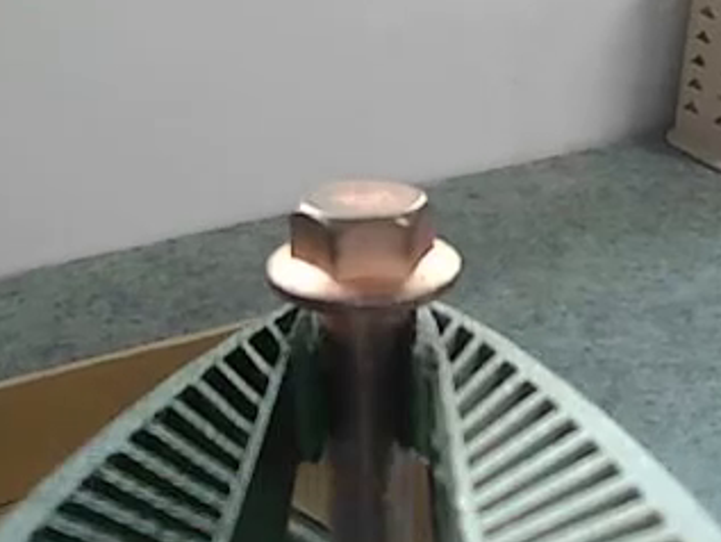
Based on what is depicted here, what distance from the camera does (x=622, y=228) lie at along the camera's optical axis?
583 mm

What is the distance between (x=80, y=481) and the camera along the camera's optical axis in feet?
0.315

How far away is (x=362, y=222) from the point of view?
0.119 meters

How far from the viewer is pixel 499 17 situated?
58.3 cm

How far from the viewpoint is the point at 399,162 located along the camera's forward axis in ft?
1.963

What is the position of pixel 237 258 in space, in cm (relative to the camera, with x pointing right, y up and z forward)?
(-6.4, 0.7, 53.4)

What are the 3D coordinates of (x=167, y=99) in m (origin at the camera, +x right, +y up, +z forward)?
(-0.096, 0.085, 0.503)

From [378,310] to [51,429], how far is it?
27.8 cm

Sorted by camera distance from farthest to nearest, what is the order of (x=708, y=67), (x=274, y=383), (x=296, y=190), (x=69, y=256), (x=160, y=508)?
(x=708, y=67), (x=296, y=190), (x=69, y=256), (x=274, y=383), (x=160, y=508)

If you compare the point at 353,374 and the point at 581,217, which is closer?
the point at 353,374

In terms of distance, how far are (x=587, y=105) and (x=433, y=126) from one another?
0.121 m

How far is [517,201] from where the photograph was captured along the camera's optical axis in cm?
60.5

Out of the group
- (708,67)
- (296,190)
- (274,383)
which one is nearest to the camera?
(274,383)

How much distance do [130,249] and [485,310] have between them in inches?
7.28

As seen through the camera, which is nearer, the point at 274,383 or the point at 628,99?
the point at 274,383

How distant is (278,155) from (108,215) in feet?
0.314

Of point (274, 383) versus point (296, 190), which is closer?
point (274, 383)

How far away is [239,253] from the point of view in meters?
0.536

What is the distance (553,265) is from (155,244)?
0.210 m

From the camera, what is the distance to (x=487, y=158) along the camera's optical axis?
632 millimetres

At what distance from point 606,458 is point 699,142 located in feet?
2.002

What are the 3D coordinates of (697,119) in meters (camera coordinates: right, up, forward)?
(0.219, 0.098, 0.660)

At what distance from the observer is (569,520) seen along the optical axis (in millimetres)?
90
